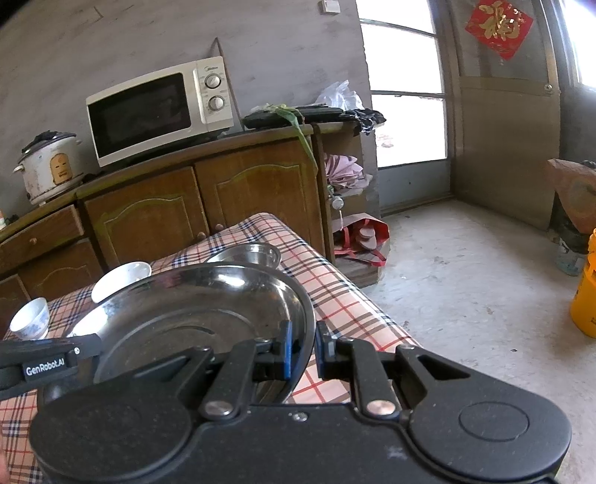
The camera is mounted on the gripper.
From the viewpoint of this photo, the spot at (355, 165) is 1.104 metres away.
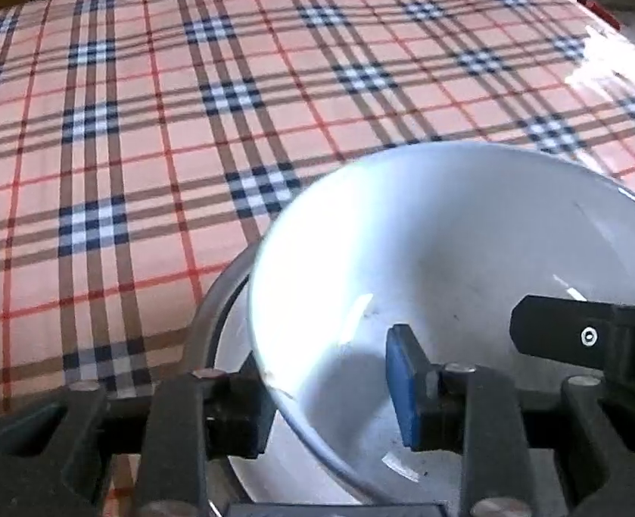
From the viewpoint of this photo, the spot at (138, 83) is 0.389 metres away.
